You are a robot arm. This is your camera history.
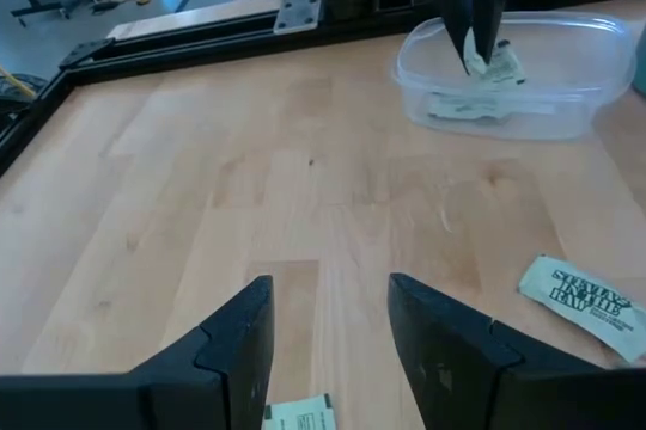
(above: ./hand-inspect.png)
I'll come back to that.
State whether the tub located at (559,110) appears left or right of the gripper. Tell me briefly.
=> Confirmed: right.
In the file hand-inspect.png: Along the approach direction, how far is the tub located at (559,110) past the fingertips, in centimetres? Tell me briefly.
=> Close to 20 cm.
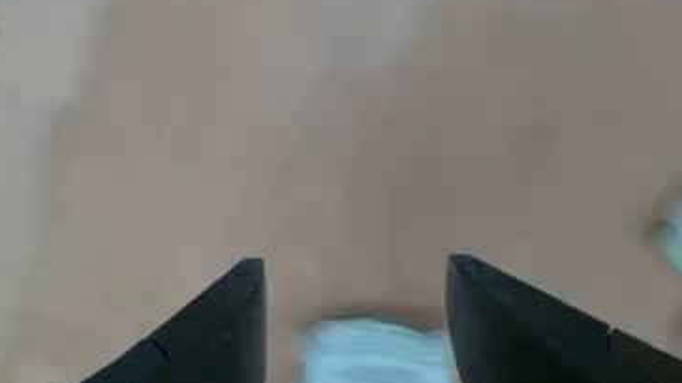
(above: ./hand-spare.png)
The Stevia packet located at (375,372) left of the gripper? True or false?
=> False.
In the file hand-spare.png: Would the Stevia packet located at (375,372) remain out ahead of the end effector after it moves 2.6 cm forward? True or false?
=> True.
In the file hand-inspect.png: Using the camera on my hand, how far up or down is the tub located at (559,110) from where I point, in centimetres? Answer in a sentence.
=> Nudge it 3 cm up.
